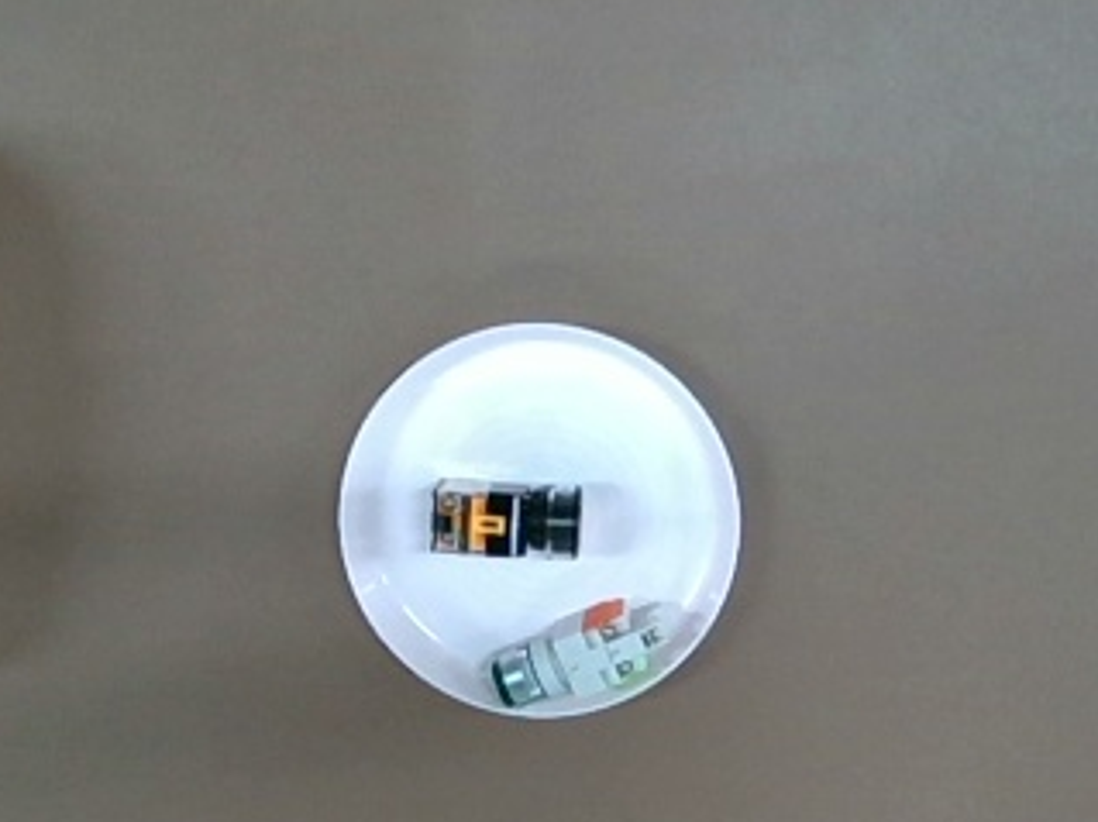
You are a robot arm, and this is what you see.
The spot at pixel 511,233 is 0.0 cm above the table.
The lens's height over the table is 61.6 cm.
